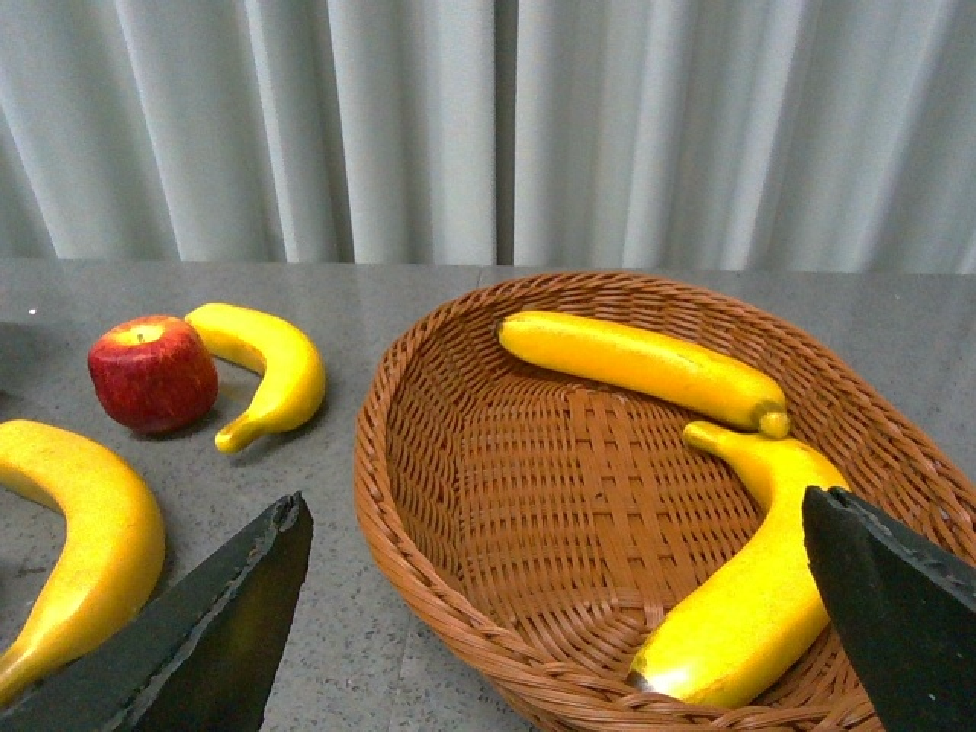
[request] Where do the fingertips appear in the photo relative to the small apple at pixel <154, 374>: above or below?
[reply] below
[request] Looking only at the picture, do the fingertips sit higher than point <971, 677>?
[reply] yes
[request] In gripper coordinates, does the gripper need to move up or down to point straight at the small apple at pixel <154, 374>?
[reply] down
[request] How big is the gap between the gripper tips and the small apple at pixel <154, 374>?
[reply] 0.323 m
